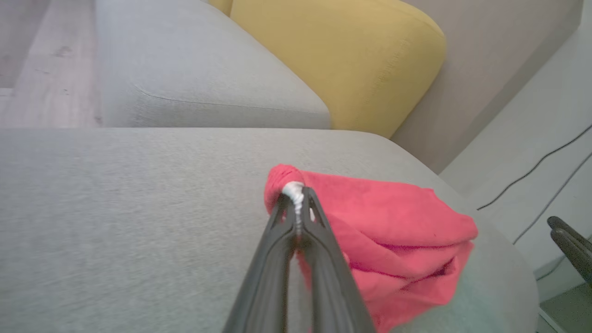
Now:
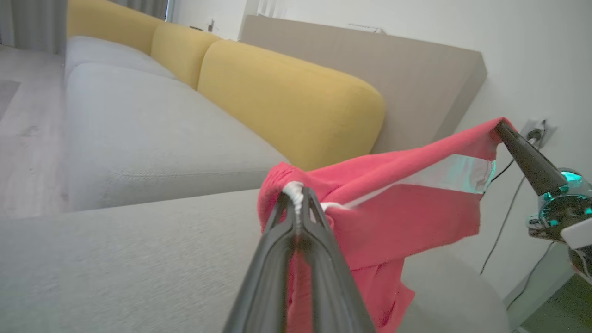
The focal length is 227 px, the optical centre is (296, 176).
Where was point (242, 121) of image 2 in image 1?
[277, 56]
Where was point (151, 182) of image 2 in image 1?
[183, 108]
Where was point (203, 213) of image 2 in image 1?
[238, 144]
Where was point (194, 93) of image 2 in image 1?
[226, 19]
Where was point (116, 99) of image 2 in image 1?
[146, 16]
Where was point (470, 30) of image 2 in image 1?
out of view
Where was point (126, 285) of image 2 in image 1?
[160, 205]
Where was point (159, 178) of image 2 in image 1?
[191, 104]
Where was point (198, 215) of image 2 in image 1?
[233, 144]
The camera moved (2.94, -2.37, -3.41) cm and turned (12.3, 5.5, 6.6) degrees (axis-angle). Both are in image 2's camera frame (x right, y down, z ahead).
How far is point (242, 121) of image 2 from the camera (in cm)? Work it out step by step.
Match in image 1: (277, 56)
Lens distortion: small
With the camera's turn undone = (277, 56) rotated by (-12.3, -5.5, -6.6) degrees = (247, 115)
Disparity in y = 115 − 121 = -6 px, too small to triangulate
Depth by eye ≈ 107.0 cm
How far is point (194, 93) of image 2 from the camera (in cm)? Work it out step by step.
Match in image 1: (226, 19)
Lens distortion: small
With the camera's turn undone = (226, 19) rotated by (-12.3, -5.5, -6.6) degrees = (197, 88)
Disparity in y = 88 − 93 = -5 px, too small to triangulate
Depth by eye ≈ 115.8 cm
